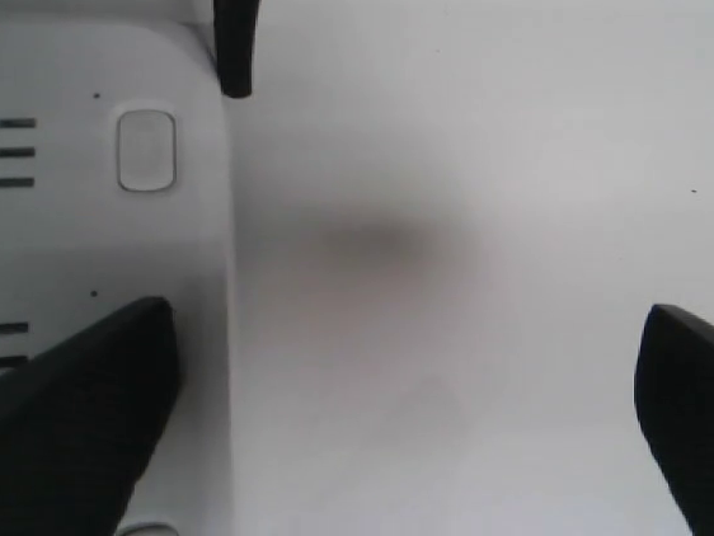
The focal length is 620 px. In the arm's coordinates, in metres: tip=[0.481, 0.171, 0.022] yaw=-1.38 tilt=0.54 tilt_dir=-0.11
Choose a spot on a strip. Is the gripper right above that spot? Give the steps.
Strip: pixel (71, 80)
Going straight down, the gripper lands at: (371, 359)
Offset right in the picture ≈ -0.069 m
Offset up in the picture ≈ 0.060 m
Picture right, in the arm's axes = (cos(yaw), sin(yaw)) = (cos(-1.38), sin(-1.38)) = (0.190, -0.982)
Picture up, in the arm's axes = (-sin(yaw), cos(yaw)) = (0.982, 0.190)
Move = offset right × picture right + offset up × picture up = -0.069 × (0.190, -0.982) + 0.060 × (0.982, 0.190) = (0.046, 0.079) m
Goal = tip + move = (0.481, 0.171) + (0.046, 0.079) = (0.527, 0.250) m
Distance to move = √(0.046² + 0.079²) = 0.091 m
Lined up (within 0.02 m)? 0.091 ≥ 0.02, so no
